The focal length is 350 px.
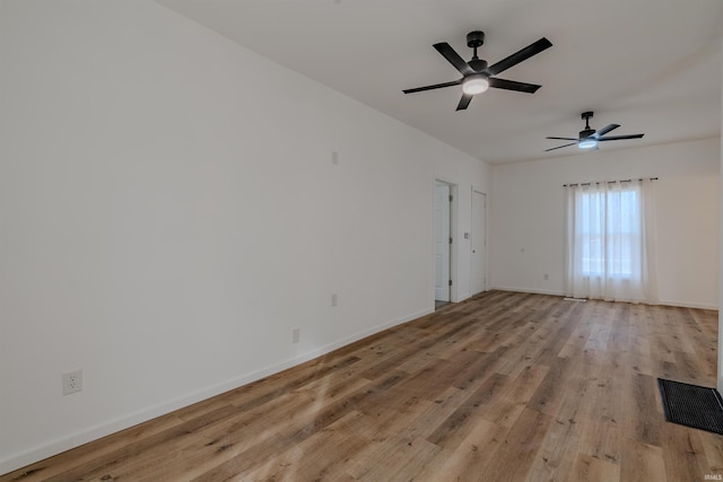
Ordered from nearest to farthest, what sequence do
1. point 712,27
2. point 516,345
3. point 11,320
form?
point 11,320 → point 712,27 → point 516,345

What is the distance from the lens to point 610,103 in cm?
400

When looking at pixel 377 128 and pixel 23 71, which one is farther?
pixel 377 128

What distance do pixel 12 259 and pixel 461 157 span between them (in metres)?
5.98

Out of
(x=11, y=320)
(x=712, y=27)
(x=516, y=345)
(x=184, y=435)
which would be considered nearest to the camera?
(x=11, y=320)

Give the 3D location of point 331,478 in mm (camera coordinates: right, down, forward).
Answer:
(-151, 1199, 1756)

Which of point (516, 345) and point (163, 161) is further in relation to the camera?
point (516, 345)

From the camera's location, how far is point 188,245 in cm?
249

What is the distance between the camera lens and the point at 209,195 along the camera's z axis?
8.55 feet

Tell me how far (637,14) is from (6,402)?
4.45 meters

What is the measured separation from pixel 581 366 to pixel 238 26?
410cm

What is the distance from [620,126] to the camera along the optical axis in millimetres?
4906

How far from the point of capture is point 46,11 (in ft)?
6.17

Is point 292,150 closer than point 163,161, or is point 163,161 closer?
point 163,161

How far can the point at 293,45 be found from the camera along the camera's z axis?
2824 mm

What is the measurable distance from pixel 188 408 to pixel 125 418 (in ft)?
1.25

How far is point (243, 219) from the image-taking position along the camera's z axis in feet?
9.28

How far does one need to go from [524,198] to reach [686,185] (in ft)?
8.15

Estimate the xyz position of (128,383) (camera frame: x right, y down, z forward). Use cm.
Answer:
(-148, 90, 220)

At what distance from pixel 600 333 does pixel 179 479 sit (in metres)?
4.66

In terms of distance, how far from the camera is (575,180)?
666cm

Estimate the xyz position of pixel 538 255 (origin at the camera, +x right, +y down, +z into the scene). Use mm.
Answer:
(3635, 302, 7141)

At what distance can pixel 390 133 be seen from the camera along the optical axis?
452 cm
